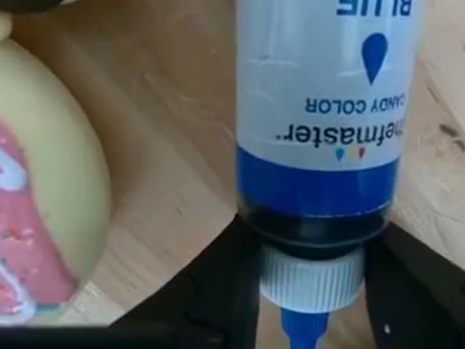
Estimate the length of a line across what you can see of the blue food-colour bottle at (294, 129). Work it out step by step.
Physical size: about 3.3 cm
Edges: (236, 129), (402, 129)
Apparent size = 402 - 236 = 166 px
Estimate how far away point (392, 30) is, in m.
0.08
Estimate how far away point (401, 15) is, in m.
0.08
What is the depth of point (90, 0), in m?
0.10
